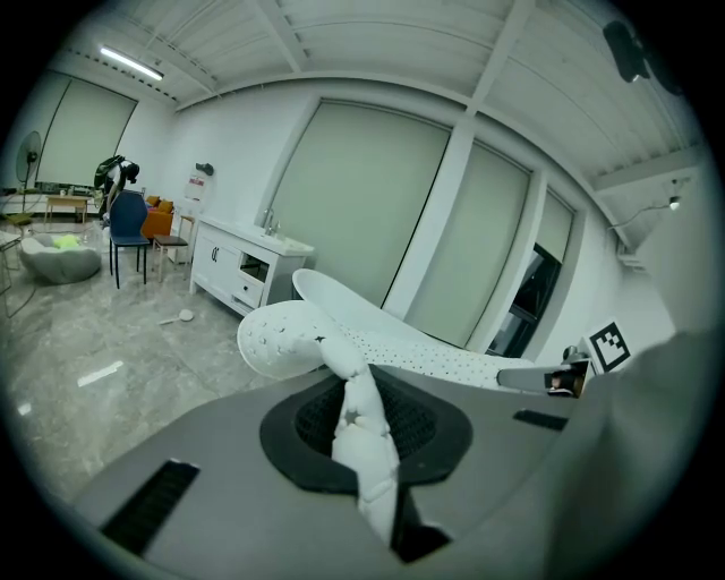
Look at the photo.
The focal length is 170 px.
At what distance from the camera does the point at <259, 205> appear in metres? Roughly 1.53 metres.
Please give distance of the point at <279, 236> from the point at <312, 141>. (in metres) About 1.12 metres apart.
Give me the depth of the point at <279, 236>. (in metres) Around 1.54 metres.
